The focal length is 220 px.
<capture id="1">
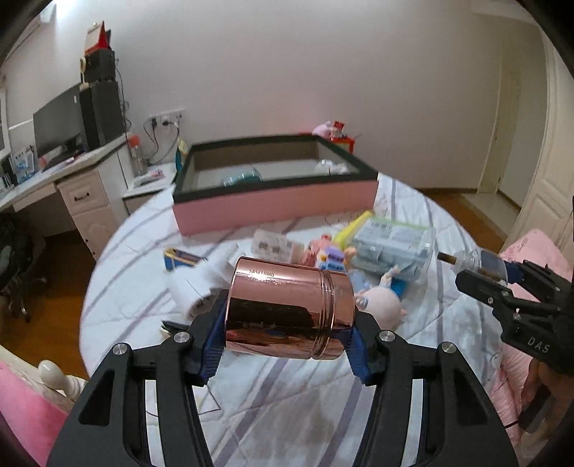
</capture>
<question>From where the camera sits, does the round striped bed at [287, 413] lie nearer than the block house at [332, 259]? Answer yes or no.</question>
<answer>Yes</answer>
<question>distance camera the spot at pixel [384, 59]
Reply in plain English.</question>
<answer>It's 1117 mm away.</answer>
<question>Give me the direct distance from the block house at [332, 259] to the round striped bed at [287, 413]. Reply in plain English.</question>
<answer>Just about 120 mm.</answer>
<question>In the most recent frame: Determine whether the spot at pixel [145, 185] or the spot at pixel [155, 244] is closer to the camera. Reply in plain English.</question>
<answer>That would be the spot at pixel [155, 244].</answer>
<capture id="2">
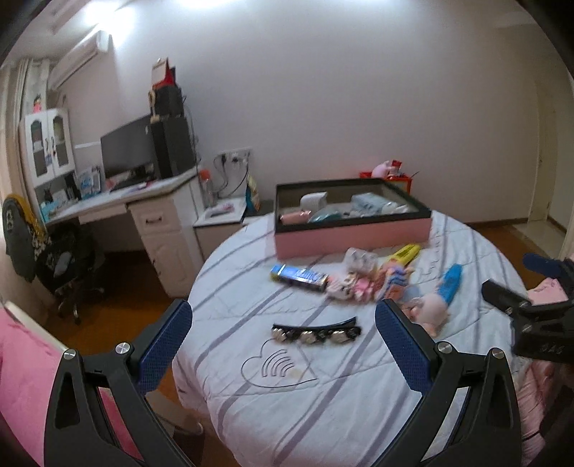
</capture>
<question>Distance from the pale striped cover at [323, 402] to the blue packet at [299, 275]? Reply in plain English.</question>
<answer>That's roughly 169 mm.</answer>
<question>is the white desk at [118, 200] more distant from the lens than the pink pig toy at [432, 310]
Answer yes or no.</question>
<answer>Yes</answer>
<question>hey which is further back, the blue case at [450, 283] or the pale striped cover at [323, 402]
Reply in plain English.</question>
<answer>The blue case is the farther one.</answer>
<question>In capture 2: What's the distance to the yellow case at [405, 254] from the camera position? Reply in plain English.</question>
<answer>It's roughly 300 mm from the lens.</answer>
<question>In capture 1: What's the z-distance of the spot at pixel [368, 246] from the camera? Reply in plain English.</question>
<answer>It's 204 mm away.</answer>
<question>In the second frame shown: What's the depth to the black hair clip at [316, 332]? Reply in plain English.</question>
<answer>It's about 209 mm away.</answer>
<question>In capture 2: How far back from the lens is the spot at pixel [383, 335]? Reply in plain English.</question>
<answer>I'd estimate 94 mm.</answer>
